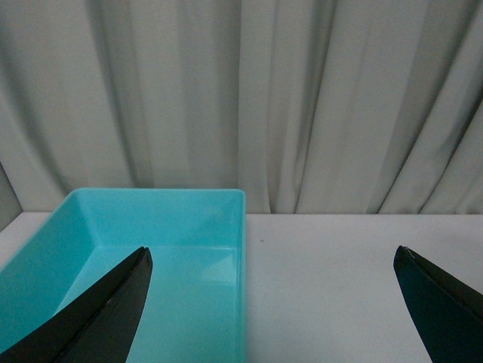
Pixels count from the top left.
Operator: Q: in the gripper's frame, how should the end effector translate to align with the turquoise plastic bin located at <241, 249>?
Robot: 0.008 metres left and 0.156 metres down, then it's aligned.
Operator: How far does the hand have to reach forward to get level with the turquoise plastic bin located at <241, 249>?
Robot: 0.174 metres along the approach axis.
